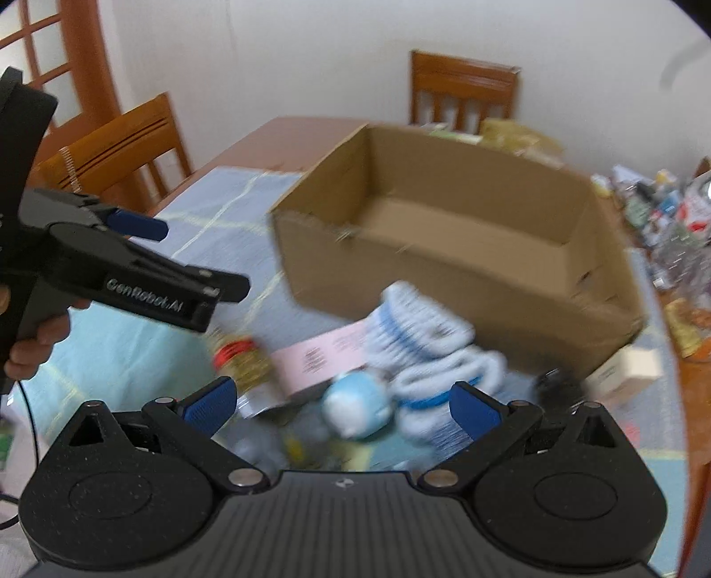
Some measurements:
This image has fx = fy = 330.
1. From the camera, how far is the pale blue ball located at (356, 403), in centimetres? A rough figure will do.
About 21 centimetres.
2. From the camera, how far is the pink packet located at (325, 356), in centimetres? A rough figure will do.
About 25 centimetres.
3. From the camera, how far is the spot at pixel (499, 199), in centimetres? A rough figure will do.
About 36 centimetres.
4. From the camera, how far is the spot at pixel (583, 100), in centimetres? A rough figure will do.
About 79 centimetres.
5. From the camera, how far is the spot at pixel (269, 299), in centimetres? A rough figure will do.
About 32 centimetres.
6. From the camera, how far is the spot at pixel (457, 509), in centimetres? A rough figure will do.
About 5 centimetres.
